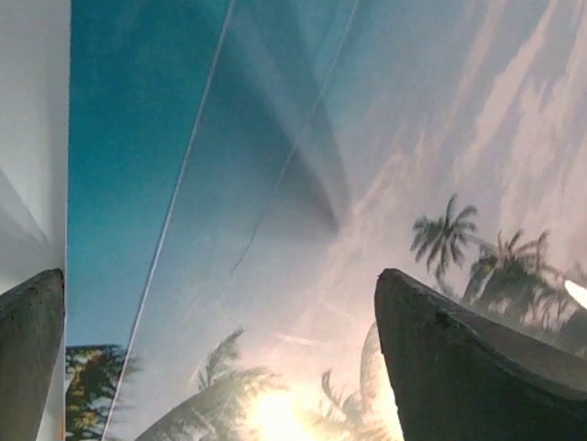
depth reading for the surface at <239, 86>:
14.0 centimetres
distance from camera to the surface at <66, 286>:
14.4 centimetres
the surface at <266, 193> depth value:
15.3 centimetres
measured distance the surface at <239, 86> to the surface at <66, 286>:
7.1 centimetres
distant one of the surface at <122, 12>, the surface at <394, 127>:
the surface at <394, 127>
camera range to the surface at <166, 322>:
15.7 centimetres
